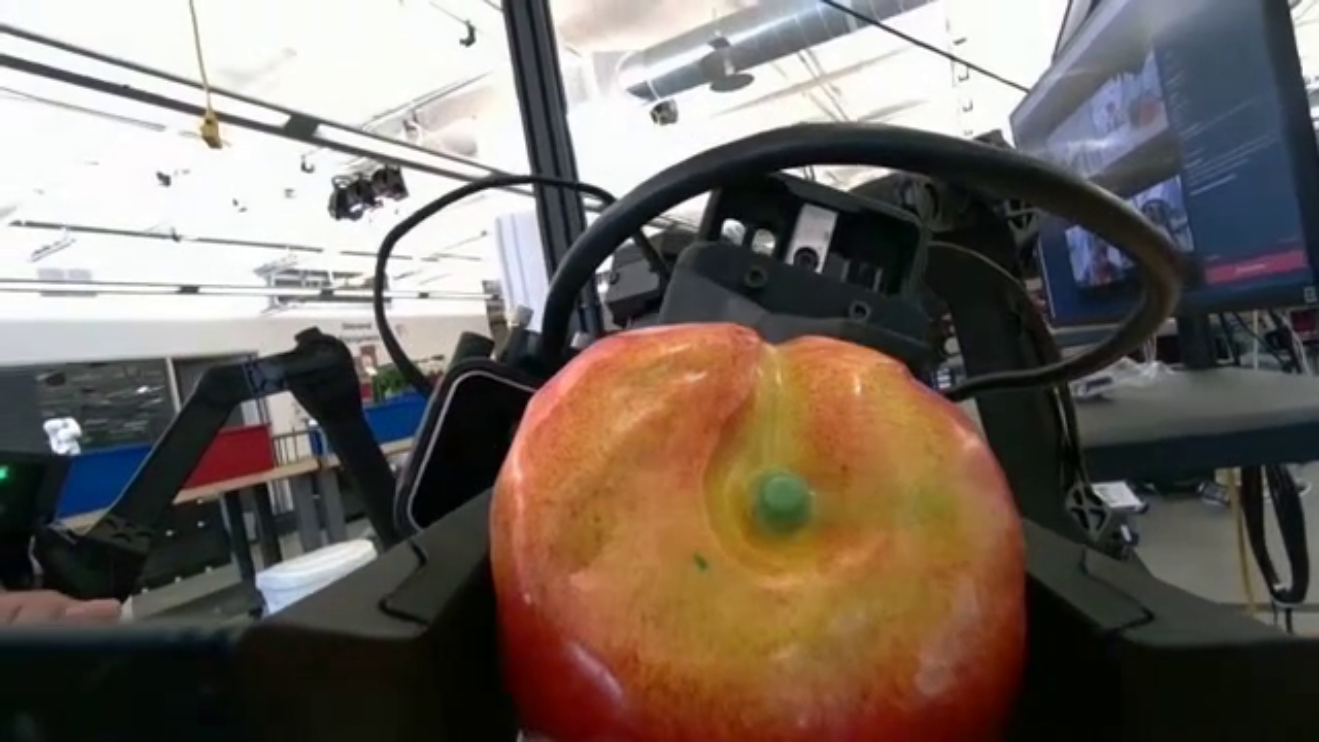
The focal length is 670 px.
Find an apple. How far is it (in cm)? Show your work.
Location: (757, 553)
Opposite edges: (491, 532), (1021, 532)
Size in the image = 1021 - 491 = 530 px
Actual size ≈ 5.4 cm
Distance from the camera = focal length · actual size / size in the image = 670 · 5.4 / 530 = 6.8 cm
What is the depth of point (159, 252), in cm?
422.0
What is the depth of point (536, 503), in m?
0.07
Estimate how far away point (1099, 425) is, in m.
0.76
